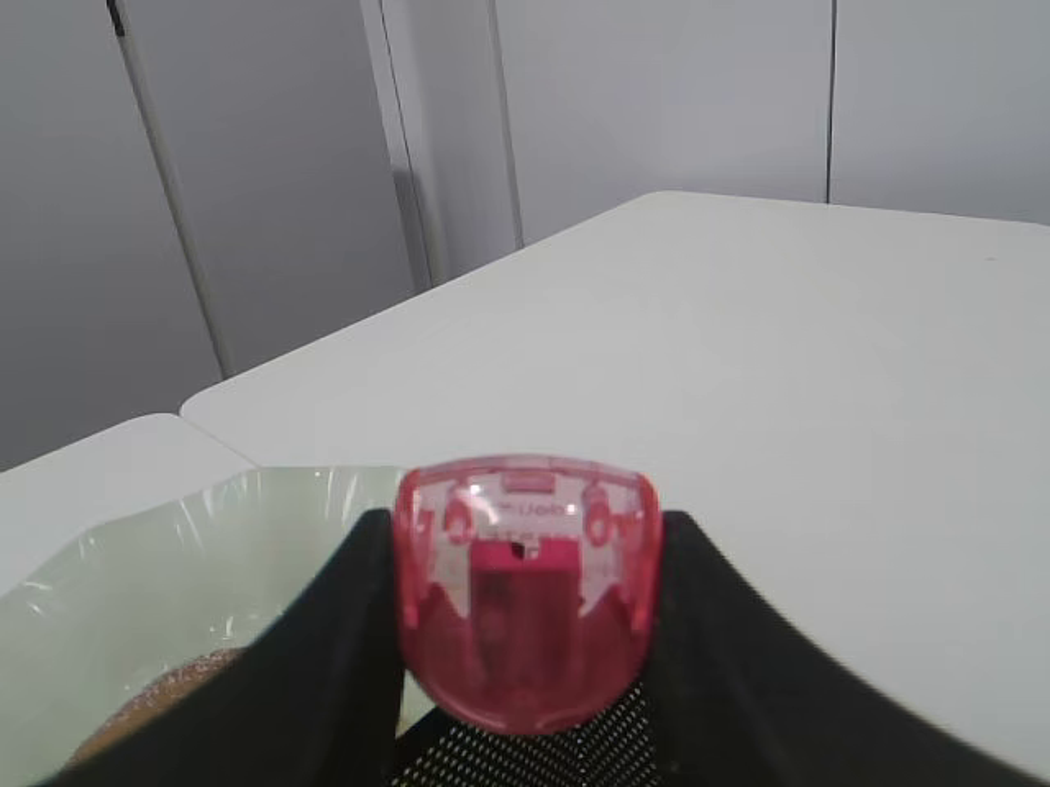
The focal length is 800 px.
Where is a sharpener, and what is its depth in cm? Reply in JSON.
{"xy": [525, 592], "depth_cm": 11.1}
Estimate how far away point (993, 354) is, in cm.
49.6
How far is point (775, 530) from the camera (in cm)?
37.9
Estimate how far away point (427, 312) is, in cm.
70.5
